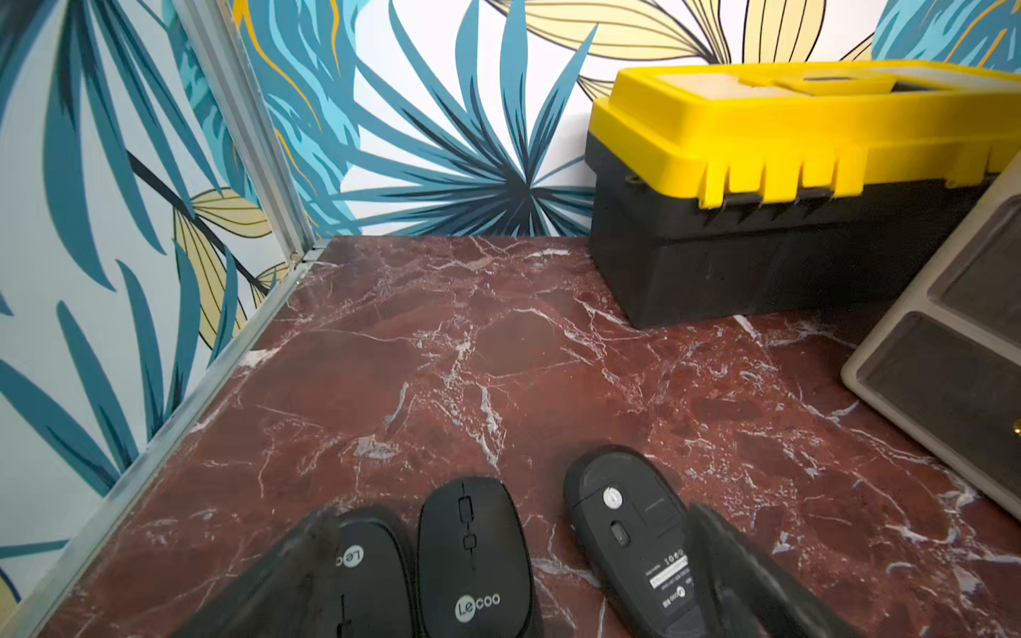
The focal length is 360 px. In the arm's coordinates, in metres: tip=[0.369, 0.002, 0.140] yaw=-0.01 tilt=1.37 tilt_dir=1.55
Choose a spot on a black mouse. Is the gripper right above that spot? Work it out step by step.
Black mouse: at (476, 590)
Going straight down, the gripper lands at: (504, 631)
Error right in the picture ≈ -0.013 m
Error up in the picture ≈ 0.015 m
Picture right, in the arm's axes = (cos(yaw), sin(yaw)) = (cos(-0.01), sin(-0.01)) = (1.000, -0.010)
Picture up, in the arm's axes = (-sin(yaw), cos(yaw)) = (0.010, 1.000)
Move = error right × picture right + error up × picture up = -0.013 × (1.000, -0.010) + 0.015 × (0.010, 1.000) = (-0.013, 0.015) m
Goal = tip + move = (0.369, 0.002) + (-0.013, 0.015) = (0.356, 0.017) m
Distance to move = √((-0.013)² + 0.015²) = 0.01985 m
Lined up (within 0.02 m)? 0.01985 < 0.02, so yes
